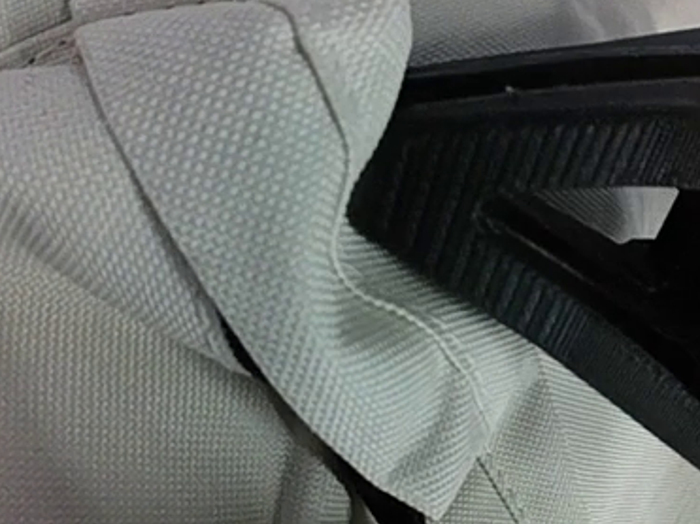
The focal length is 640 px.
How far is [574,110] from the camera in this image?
0.069m

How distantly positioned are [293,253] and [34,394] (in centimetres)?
4.2

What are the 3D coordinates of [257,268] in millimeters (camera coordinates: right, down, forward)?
(-13, 1, 88)

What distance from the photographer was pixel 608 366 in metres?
0.085

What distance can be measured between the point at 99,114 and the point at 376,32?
0.132 feet

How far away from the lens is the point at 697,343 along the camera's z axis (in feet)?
0.285

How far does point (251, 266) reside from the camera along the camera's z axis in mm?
87

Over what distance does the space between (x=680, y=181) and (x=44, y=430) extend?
89 millimetres

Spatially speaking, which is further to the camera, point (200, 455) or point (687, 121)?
point (200, 455)

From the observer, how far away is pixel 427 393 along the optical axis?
9.9cm

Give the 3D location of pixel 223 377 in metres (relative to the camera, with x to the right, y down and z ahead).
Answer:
(-0.019, 0.017, 0.094)

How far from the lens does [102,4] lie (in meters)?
0.092

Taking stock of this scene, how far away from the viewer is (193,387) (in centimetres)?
9.2

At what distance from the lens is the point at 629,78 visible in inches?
3.20

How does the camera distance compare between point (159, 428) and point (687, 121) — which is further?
point (159, 428)

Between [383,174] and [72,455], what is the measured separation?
59mm

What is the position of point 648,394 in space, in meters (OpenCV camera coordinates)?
(0.043, 0.019, 0.084)

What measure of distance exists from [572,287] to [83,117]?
0.234 feet

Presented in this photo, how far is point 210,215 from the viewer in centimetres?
8.5
